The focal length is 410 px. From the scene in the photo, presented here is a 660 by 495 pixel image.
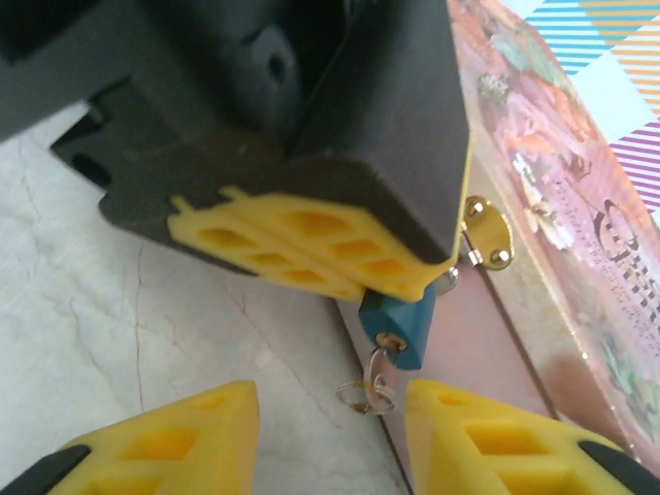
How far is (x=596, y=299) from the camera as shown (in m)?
0.137

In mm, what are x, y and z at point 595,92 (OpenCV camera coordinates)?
(298, -173, 443)

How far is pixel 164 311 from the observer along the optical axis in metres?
0.144

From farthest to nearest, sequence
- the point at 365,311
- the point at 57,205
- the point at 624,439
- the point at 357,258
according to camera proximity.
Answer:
the point at 57,205, the point at 624,439, the point at 365,311, the point at 357,258

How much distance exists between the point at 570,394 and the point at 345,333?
0.093 metres

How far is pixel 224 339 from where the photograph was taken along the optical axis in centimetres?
15.2

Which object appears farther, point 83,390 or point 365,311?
point 83,390

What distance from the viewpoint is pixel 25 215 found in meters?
0.132

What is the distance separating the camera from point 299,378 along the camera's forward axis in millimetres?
163

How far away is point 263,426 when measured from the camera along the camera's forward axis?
0.147m

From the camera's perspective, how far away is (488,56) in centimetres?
17.7

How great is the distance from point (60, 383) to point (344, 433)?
104 millimetres

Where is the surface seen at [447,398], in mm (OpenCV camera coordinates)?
(24, 30, 80)

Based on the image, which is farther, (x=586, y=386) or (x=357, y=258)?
(x=586, y=386)

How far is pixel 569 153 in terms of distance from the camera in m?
0.185

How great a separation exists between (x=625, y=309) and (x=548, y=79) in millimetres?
130

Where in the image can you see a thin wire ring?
(361, 397)

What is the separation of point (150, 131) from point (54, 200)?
11.9 centimetres
